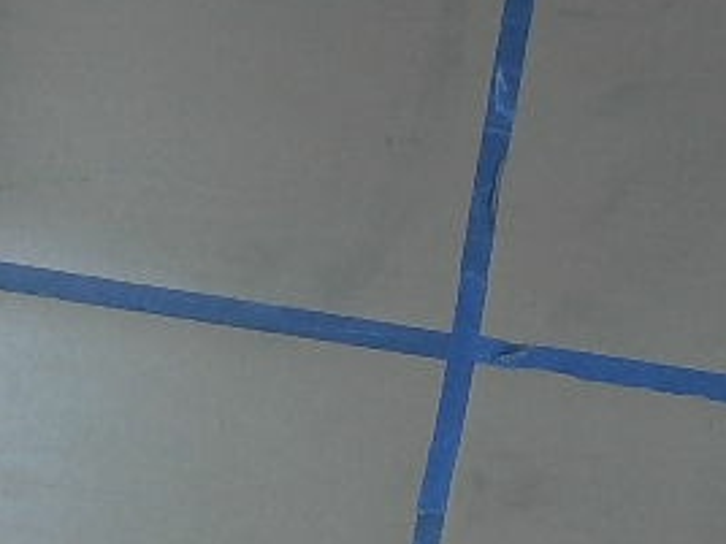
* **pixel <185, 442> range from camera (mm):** 451
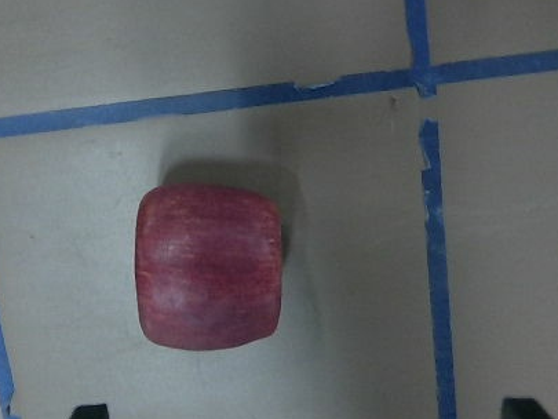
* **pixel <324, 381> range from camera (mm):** 356
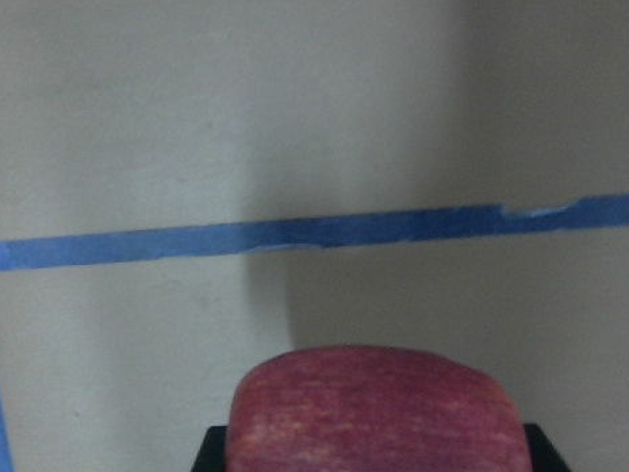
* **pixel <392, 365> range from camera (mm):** 152
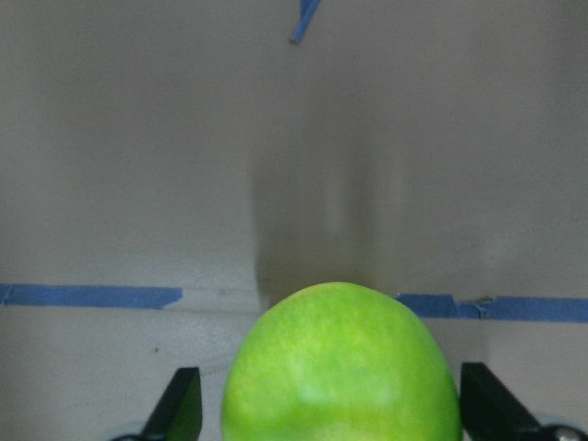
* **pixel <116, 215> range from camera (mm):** 177
